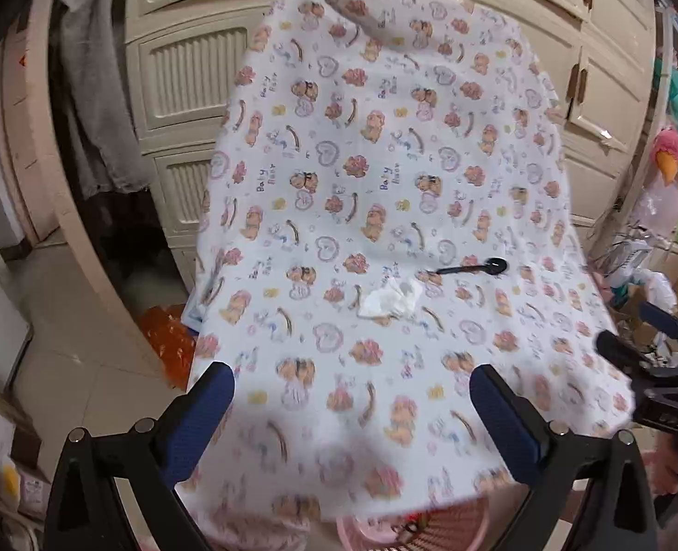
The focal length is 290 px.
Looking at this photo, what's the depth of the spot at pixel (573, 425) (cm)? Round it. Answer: 20 cm
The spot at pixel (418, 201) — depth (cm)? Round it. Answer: 35 cm
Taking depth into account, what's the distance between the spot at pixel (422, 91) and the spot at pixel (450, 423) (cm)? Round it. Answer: 40 cm
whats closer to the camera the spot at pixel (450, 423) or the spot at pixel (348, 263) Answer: the spot at pixel (450, 423)
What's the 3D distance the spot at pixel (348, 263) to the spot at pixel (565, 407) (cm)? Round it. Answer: 33 cm
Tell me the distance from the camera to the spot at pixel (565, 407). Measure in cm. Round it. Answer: 21 cm
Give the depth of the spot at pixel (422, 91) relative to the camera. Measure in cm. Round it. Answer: 32 cm
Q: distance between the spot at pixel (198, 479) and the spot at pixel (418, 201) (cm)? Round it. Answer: 39 cm
